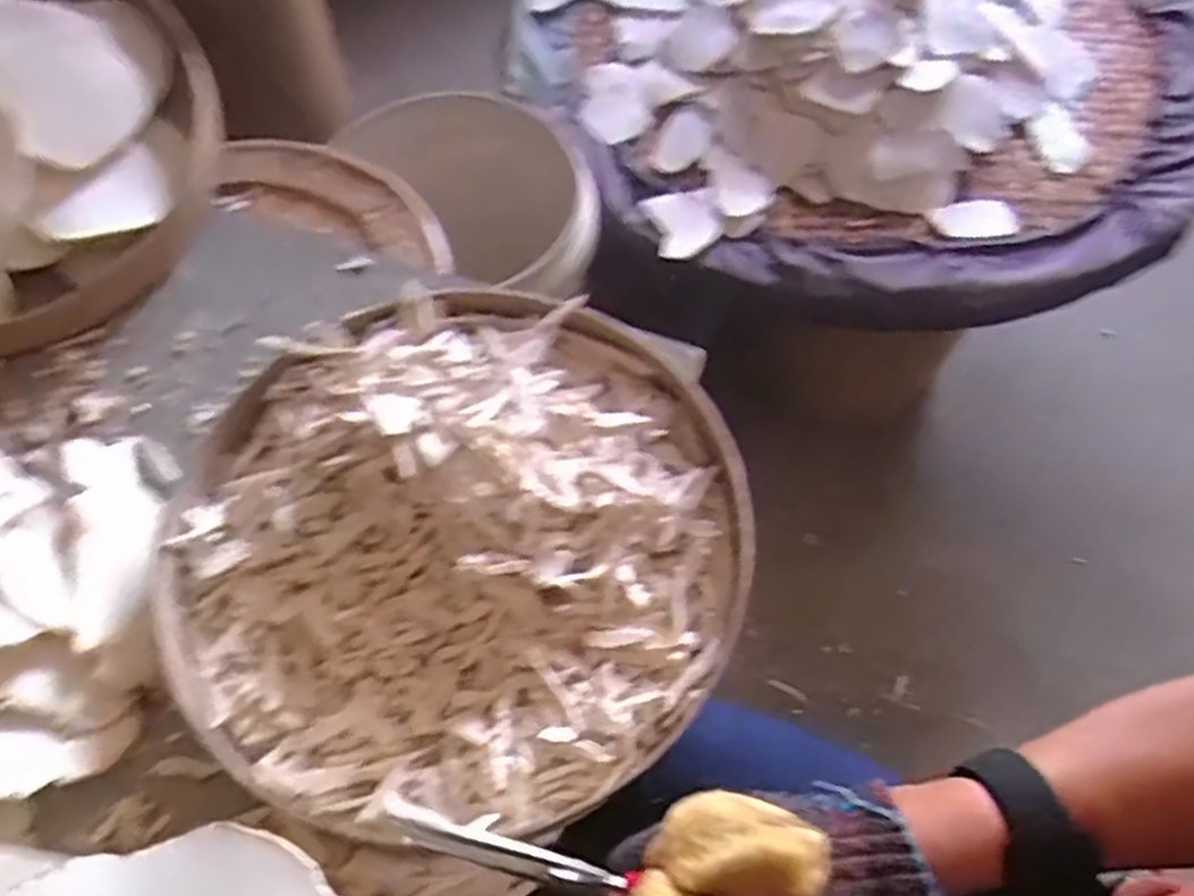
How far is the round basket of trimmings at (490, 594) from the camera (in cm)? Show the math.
Edges: (157, 561), (752, 561)
Real size ~ 31.6 cm
Size in pixels = 752 - 157 = 595 px
Focal length ~ 820 px
Distance = focal length * real size / size in pixels = 820 * 31.6 / 595 = 43.5 cm
